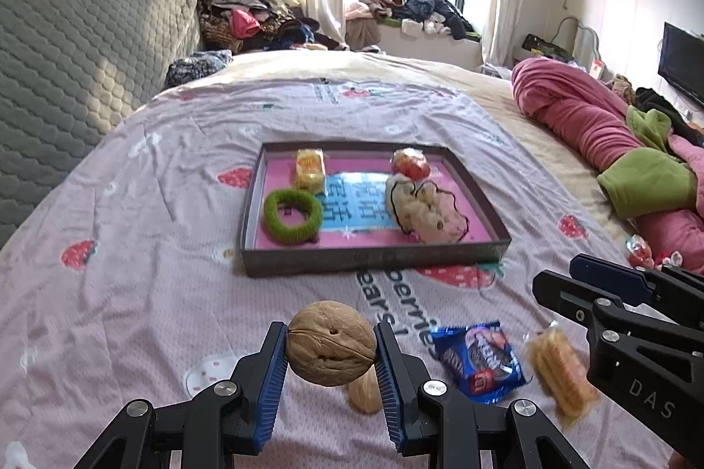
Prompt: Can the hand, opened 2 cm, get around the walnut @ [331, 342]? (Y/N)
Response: N

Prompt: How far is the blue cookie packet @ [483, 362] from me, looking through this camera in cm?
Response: 20.5

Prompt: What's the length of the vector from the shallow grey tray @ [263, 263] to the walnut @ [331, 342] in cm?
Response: 20.4

